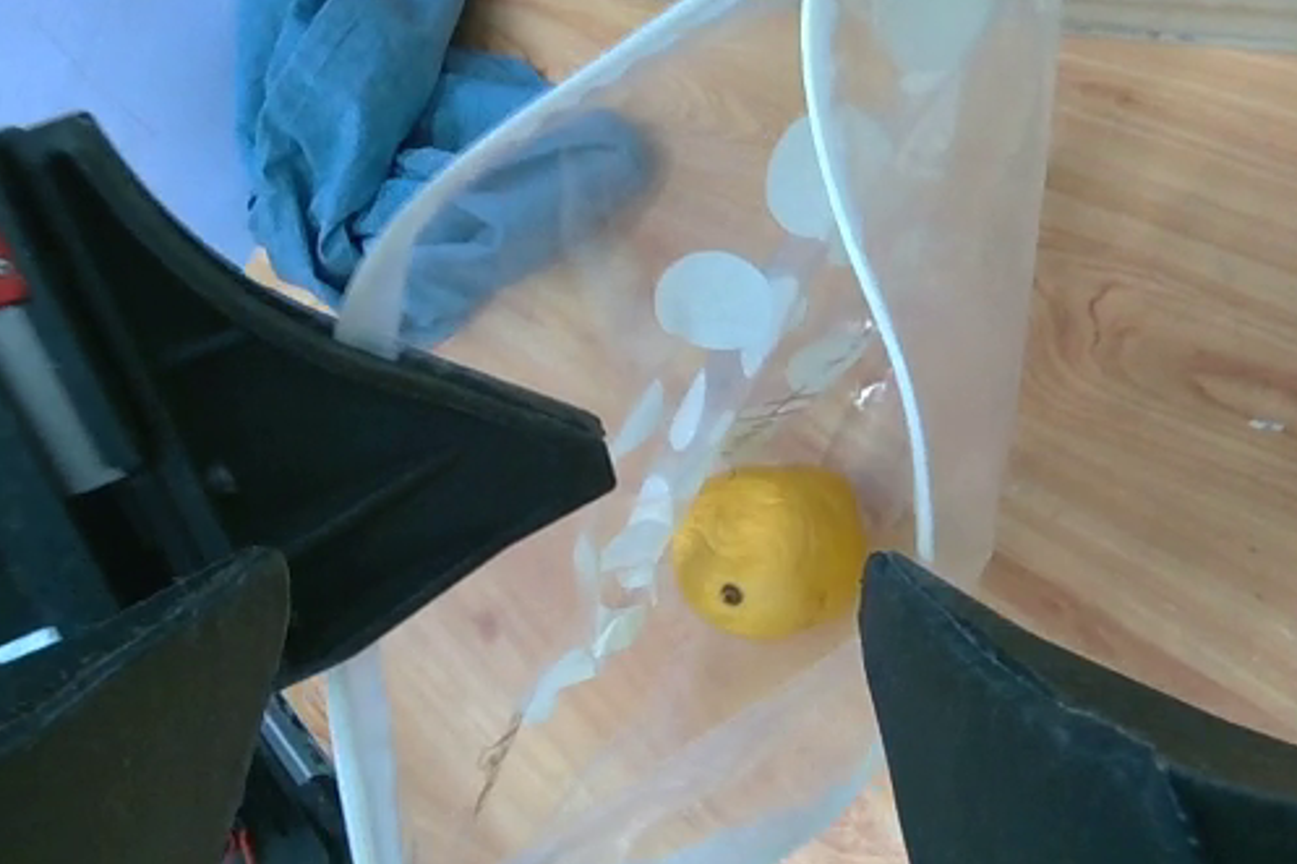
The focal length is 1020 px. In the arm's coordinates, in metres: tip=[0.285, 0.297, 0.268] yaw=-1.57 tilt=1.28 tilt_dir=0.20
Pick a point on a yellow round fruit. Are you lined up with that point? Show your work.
Yellow round fruit: pixel (768, 549)
Spot straight below the gripper: (1005, 713)
Error right in the picture ≈ -0.062 m
Error up in the picture ≈ 0.056 m
Picture right, in the arm's axes = (cos(yaw), sin(yaw)) = (cos(-1.57), sin(-1.57)) = (0.001, -1.000)
Picture up, in the arm's axes = (-sin(yaw), cos(yaw)) = (1.000, 0.001)
Move = error right × picture right + error up × picture up = -0.062 × (0.001, -1.000) + 0.056 × (1.000, 0.001) = (0.056, 0.062) m
Target = tip + move = (0.285, 0.297) + (0.056, 0.062) = (0.341, 0.359) m
Length of the move = √(0.056² + 0.062²) = 0.084 m
Lined up (within 0.02 m)? 0.084 ≥ 0.02, so no
